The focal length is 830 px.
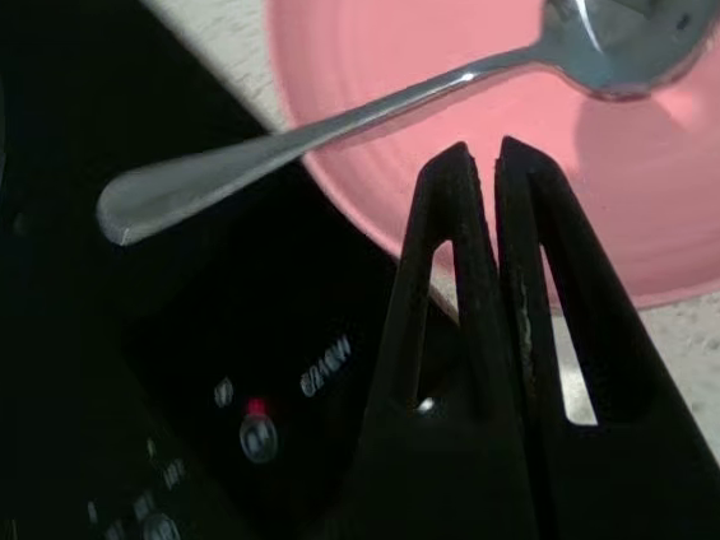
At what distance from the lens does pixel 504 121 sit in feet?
0.81

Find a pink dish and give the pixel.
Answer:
(611, 187)

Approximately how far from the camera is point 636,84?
0.742 feet

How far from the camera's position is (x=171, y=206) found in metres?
0.26

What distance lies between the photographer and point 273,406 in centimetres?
26.6

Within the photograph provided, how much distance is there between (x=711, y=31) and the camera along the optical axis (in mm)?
221

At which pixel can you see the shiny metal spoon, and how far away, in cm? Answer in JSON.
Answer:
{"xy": [418, 91], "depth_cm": 25.0}
